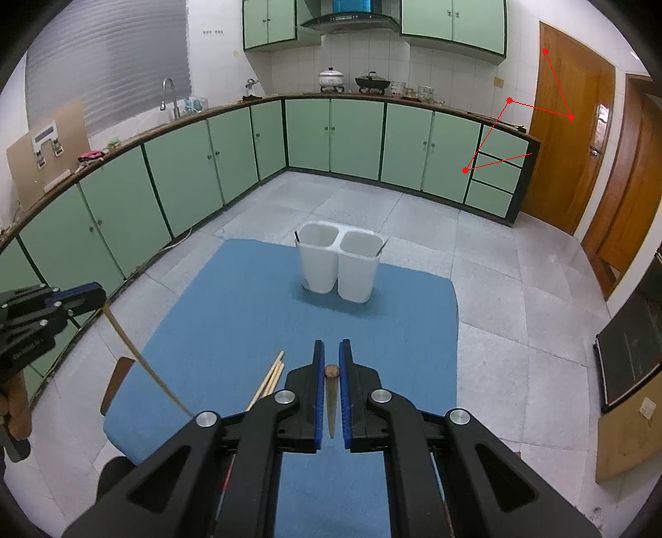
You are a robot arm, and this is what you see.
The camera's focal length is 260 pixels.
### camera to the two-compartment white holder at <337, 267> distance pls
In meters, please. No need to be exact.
0.5 metres

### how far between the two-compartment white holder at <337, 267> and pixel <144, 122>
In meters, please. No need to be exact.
2.0 metres

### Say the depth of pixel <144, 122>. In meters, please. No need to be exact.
1.2 metres

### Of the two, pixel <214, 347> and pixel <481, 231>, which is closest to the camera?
pixel <214, 347>

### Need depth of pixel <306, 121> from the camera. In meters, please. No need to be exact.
1.9 metres

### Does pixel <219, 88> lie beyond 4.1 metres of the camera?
nope

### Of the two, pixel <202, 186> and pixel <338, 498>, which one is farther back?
pixel <202, 186>

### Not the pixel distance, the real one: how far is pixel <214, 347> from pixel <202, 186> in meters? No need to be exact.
1.5 metres

